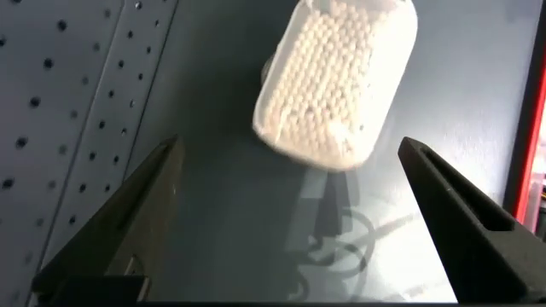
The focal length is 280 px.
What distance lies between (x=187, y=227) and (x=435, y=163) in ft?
0.652

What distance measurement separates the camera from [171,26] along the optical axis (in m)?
0.272

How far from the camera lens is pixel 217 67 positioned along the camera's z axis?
10.00 inches

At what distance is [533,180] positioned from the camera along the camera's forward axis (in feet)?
0.615

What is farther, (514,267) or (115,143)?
(115,143)

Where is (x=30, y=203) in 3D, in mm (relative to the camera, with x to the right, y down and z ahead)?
(-164, 30, 187)

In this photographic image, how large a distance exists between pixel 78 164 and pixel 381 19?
0.227 m

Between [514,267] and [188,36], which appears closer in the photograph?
[514,267]

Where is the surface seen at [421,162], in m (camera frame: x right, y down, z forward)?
(0.058, 0.002, 0.110)

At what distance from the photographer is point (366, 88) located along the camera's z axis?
0.444 ft

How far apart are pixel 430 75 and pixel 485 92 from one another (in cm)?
3.7

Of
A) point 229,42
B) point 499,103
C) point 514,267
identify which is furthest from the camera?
point 229,42

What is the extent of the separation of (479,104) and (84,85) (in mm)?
283

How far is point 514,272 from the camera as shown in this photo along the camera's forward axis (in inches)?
2.76

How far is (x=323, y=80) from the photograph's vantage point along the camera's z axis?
5.48 inches

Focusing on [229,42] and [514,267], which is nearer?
[514,267]

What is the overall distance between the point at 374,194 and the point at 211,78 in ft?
0.563

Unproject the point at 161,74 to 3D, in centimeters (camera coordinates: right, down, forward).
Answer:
(-10.7, -8.0, 26.7)

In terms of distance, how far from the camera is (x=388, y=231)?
0.201 m

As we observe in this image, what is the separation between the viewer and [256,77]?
24.1 cm

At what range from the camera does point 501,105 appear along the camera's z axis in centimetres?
19.1

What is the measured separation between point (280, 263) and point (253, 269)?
0.88 inches

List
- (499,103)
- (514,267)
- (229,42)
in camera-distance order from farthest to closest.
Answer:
(229,42), (499,103), (514,267)
